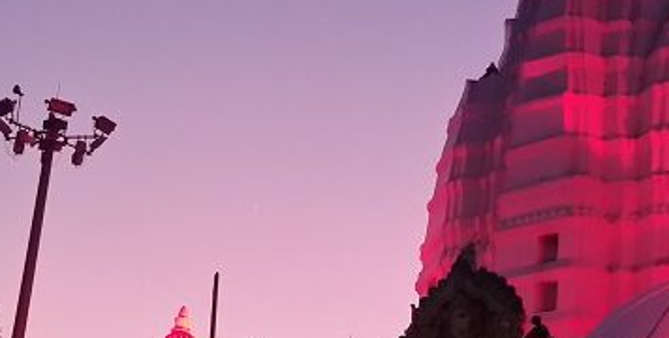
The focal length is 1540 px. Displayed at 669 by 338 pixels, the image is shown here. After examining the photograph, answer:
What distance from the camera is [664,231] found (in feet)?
116

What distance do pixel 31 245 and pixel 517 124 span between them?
13985 mm

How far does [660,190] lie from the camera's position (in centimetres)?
3609

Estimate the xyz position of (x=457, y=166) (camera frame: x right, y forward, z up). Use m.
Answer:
(3.31, 41.28, 0.08)

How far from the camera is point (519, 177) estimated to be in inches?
1495

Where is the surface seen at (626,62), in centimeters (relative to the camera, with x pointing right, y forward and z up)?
(740, 3870, 269)

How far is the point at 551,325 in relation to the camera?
35358 millimetres

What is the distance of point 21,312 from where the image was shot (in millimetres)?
28629

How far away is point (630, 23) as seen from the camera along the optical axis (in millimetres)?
39471

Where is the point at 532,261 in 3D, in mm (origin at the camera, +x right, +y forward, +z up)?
(4760, 36792, -2234)

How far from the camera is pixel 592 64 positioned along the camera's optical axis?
127 ft

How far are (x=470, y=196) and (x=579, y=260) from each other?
529 cm

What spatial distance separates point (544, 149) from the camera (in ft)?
124

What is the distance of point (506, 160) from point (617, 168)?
3.03 metres

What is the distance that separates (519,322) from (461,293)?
85 cm

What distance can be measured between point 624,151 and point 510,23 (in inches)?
353

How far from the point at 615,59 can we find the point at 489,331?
21.3 m

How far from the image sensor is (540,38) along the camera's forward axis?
39769 millimetres
